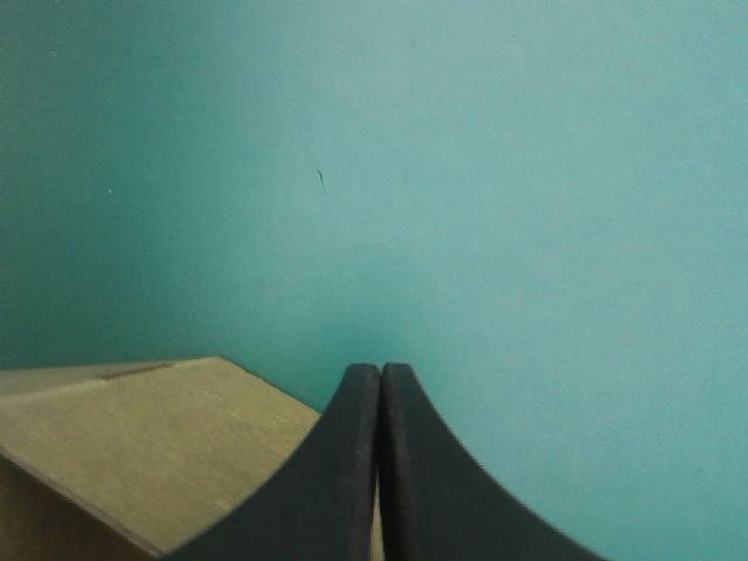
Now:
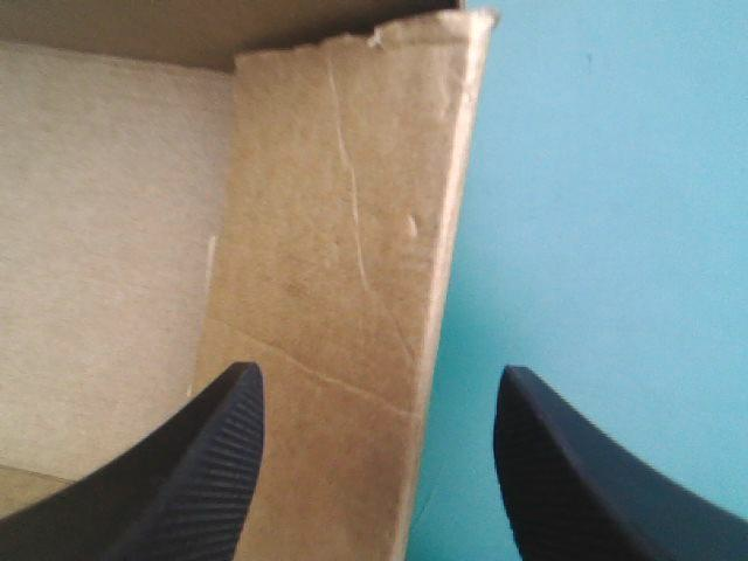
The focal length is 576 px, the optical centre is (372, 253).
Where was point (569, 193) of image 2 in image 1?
[325, 276]
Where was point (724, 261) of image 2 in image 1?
[450, 305]
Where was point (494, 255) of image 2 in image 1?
[277, 338]
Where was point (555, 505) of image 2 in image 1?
on the gripper
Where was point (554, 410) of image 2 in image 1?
on the gripper
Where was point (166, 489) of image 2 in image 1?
on the gripper
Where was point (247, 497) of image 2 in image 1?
on the gripper
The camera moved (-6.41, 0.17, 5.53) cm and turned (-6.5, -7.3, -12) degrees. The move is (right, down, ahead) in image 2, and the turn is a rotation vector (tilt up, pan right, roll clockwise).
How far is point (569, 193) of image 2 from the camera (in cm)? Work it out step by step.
Same point in image 1: (325, 276)
Lens distortion: small
Without the rotation = (325, 276) rotated by (6.5, 7.3, 12) degrees = (401, 208)
Parallax in x = 401 - 569 = -168 px
Pixels from centre = 401 - 372 = 29 px
Depth = (focal length * move right - pixels from centre * move ahead) / parallax = (576 * (-6.41) - 29 * 5.53) / (-168) = (-3692.16 - 160.37) / (-168) = -3852.53 / (-168) = 22.9 cm
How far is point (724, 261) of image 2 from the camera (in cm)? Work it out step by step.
Same point in image 1: (450, 305)
Lens distortion: small
Without the rotation = (450, 305) rotated by (6.5, 7.3, 12) degrees = (519, 264)
Parallax in x = 519 - 724 = -205 px
Pixels from centre = 519 - 372 = 147 px
Depth = (focal length * move right - pixels from centre * move ahead) / parallax = (576 * (-6.41) - 147 * 5.53) / (-205) = (-3692.16 - 812.91) / (-205) = -4505.07 / (-205) = 22.0 cm
